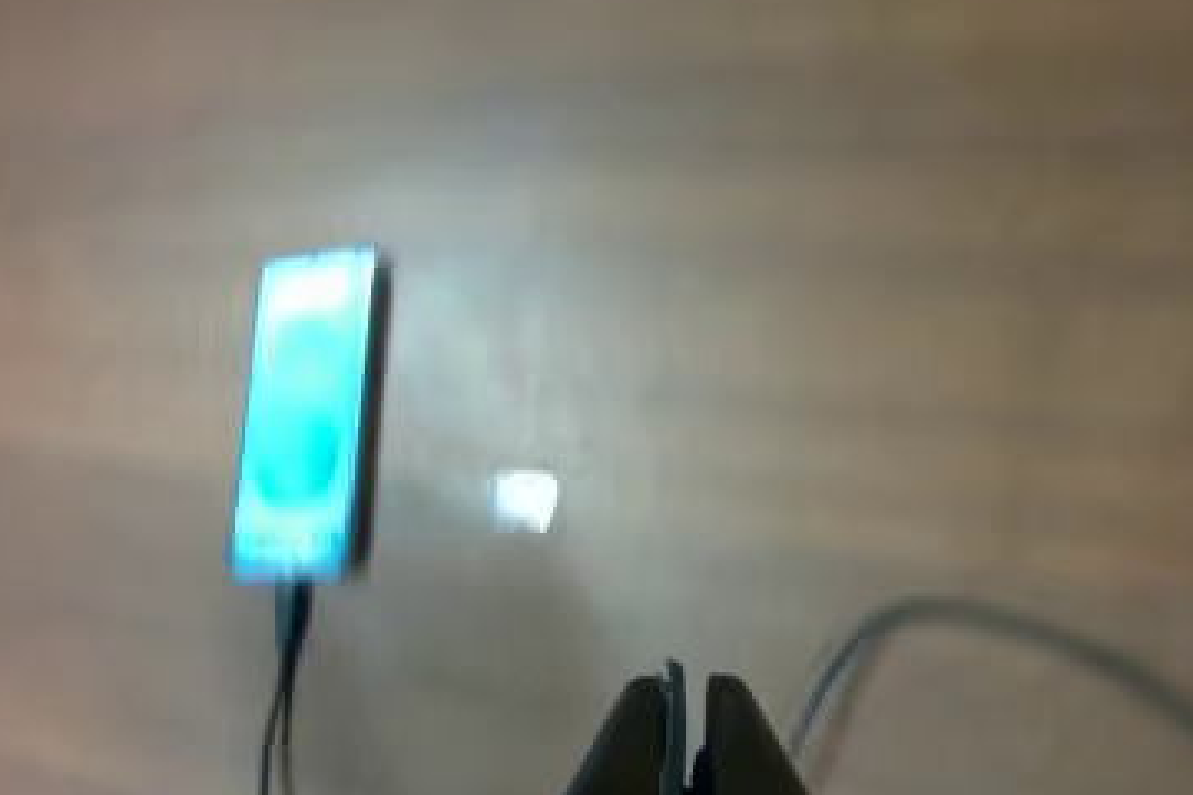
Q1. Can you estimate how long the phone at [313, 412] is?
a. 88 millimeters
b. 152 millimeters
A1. b

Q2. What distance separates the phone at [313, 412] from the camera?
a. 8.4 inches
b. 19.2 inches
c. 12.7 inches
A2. b

